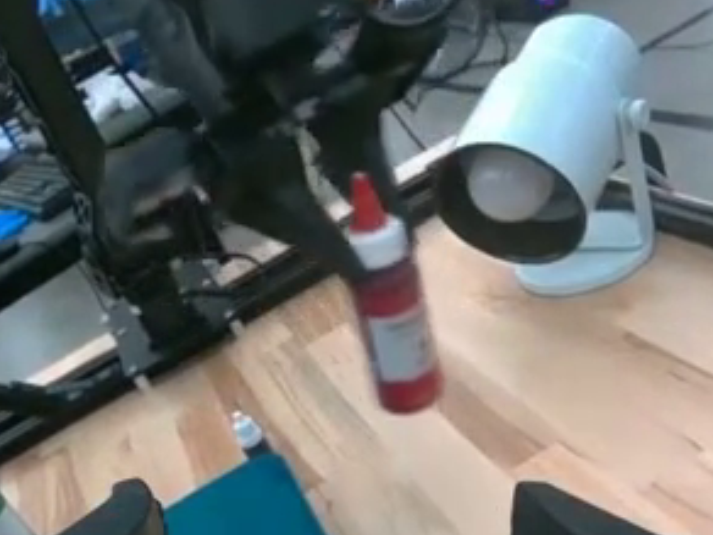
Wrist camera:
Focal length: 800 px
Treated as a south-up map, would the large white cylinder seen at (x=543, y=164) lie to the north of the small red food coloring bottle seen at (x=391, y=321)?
no
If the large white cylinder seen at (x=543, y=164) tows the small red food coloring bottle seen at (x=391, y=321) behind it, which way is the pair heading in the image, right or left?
right
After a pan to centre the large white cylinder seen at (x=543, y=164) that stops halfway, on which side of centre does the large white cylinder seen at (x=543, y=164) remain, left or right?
right
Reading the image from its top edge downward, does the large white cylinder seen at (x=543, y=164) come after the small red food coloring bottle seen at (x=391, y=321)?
no
